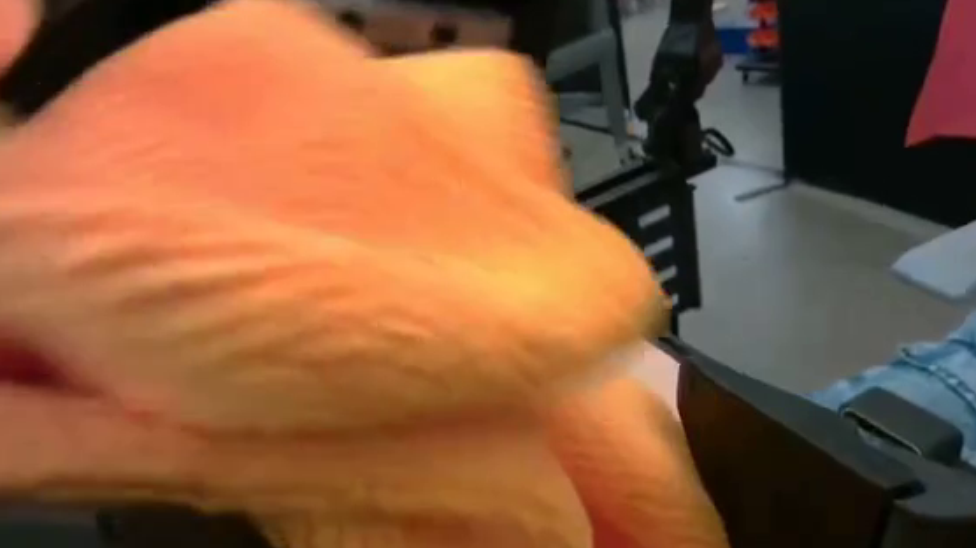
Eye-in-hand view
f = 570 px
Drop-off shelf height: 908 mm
Depth estimate for the spot at 279,306, please. Use cm.
Answer: 5
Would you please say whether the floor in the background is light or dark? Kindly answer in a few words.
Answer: It is light
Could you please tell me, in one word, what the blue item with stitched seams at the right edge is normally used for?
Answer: Wearing
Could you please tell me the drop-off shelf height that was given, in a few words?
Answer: 908 mm
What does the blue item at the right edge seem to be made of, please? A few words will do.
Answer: Denim fabric
What left/right and up/down correction puts the spot at 279,306 dead ahead of the jaws in cm? Positive means left and up.
Answer: 3, 4
